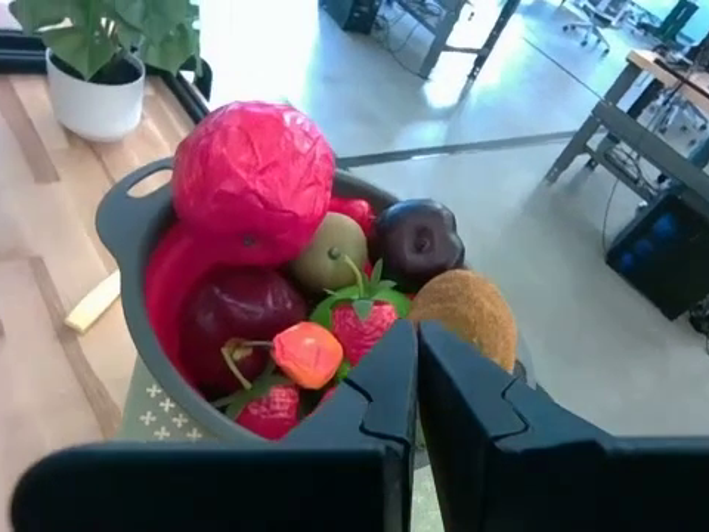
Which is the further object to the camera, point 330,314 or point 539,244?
point 539,244

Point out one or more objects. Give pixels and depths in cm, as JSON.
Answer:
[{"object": "bowl", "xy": [132, 281], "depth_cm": 21.4}]

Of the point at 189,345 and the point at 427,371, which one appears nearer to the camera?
the point at 427,371

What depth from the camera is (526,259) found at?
2.298 m

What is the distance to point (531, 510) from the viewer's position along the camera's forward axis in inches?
1.89

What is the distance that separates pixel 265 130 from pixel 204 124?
2.8cm

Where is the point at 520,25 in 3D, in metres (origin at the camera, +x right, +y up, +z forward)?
(1.727, 2.494, 4.873)

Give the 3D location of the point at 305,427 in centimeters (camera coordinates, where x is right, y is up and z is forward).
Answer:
(-0.6, -2.1, 6.2)

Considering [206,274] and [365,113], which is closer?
[206,274]

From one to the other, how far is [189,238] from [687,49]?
318.2 centimetres

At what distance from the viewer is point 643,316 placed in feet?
7.556

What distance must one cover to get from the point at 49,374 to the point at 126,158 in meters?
0.286

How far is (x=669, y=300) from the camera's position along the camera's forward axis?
2.330m

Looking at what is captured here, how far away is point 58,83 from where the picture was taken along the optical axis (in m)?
0.524

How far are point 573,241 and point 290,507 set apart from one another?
2.791 metres

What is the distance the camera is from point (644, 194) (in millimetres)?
2655

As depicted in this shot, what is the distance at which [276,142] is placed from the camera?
0.734 feet

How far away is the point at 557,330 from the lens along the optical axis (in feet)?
6.634
